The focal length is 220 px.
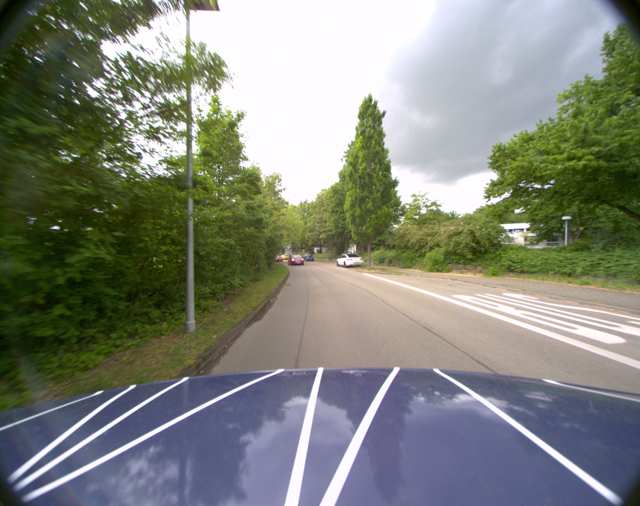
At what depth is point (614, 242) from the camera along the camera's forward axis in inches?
386

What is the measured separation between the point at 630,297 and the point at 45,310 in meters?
12.9

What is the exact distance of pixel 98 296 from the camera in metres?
3.16

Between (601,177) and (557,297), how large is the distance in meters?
4.69

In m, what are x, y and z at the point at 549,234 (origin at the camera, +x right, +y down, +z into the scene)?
(51.41, -4.85, 50.71)

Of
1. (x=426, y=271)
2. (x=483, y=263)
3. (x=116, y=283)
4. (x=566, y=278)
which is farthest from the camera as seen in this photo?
(x=426, y=271)

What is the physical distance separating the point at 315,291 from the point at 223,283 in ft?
14.2

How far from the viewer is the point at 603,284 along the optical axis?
8180mm

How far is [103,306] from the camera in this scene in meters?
3.37

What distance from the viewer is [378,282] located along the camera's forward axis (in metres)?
12.4

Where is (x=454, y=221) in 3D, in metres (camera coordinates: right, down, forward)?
(7.82, -1.98, 13.16)

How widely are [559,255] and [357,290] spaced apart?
376 inches

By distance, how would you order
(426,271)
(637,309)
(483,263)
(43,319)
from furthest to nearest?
1. (426,271)
2. (483,263)
3. (637,309)
4. (43,319)

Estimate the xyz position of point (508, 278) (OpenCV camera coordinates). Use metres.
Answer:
(9.14, 1.12, 11.00)

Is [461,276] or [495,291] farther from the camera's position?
[461,276]

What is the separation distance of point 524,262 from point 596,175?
416cm

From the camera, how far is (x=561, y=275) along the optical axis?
948cm

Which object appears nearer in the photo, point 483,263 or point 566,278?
point 566,278

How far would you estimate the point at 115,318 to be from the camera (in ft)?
11.0

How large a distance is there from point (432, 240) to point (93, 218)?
1713cm

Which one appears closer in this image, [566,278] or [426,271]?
[566,278]

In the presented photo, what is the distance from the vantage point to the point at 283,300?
8.52m

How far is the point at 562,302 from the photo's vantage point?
6.44m
